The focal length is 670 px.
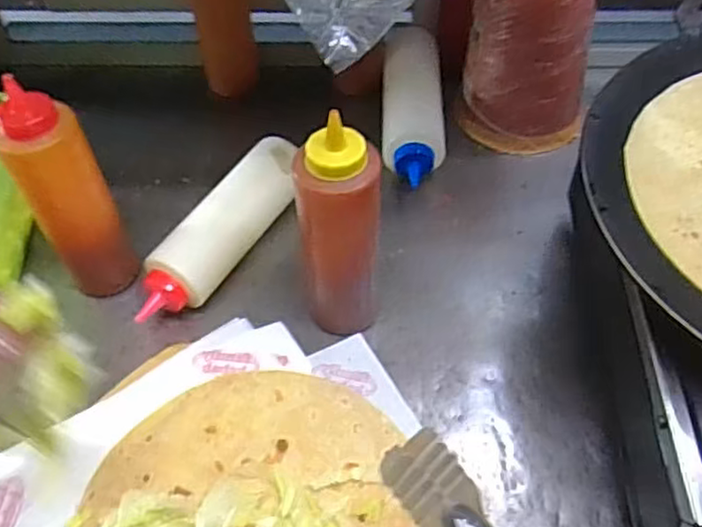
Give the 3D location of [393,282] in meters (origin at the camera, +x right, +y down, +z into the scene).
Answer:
(0.038, 0.017, 0.597)

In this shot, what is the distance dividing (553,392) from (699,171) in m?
0.196

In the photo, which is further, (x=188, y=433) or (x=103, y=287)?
(x=103, y=287)

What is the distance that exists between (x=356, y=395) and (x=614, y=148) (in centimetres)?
26.2

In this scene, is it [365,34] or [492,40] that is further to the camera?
[492,40]

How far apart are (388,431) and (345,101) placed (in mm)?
383

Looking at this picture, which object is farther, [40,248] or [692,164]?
[40,248]

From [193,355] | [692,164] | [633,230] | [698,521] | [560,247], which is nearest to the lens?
[698,521]

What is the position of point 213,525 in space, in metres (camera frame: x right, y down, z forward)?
(-0.092, 0.176, 0.448)

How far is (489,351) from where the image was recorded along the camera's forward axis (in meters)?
0.554

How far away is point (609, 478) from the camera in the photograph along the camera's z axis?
1.584ft

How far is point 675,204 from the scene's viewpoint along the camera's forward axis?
1.429 feet

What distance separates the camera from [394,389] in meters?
0.529

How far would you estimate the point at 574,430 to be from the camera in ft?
1.671

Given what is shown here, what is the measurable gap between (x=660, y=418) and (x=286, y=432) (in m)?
0.257

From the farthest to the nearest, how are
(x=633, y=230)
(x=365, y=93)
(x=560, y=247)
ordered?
(x=365, y=93) → (x=560, y=247) → (x=633, y=230)

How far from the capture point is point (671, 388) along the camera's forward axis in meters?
0.397

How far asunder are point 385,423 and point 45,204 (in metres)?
0.305

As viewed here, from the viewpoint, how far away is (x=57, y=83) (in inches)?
32.62

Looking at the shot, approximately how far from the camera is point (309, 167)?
433 millimetres

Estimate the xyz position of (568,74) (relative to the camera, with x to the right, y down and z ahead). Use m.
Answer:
(0.204, -0.177, 0.629)

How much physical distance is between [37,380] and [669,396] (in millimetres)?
350

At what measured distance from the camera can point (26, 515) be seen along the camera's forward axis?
47.4 centimetres
